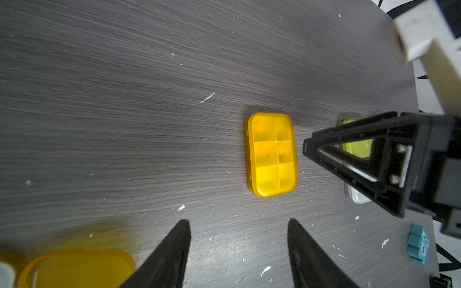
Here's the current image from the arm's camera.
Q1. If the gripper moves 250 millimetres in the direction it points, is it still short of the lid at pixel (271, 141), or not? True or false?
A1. False.

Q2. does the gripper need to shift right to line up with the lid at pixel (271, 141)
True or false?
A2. True.

